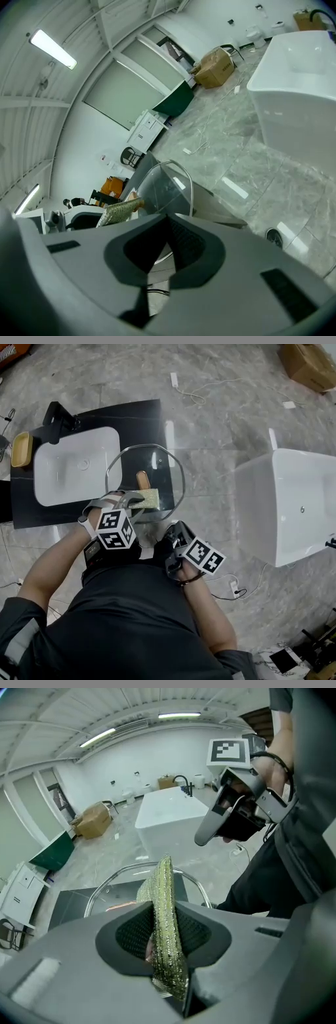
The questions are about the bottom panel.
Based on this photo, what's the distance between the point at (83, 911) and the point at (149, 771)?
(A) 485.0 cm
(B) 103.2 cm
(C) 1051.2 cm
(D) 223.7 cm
A
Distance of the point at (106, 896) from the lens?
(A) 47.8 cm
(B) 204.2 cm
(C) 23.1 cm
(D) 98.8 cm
C
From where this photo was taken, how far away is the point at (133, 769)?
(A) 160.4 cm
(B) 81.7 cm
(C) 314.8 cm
C
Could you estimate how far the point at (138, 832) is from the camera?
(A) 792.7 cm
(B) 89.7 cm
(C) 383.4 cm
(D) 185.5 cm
B
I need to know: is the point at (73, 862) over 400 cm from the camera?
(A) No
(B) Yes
A
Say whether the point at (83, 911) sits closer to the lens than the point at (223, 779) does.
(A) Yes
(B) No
B
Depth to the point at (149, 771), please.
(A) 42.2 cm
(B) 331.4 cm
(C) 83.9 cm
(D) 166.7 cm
B
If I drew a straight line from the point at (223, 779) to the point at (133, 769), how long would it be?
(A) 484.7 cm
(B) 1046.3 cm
A
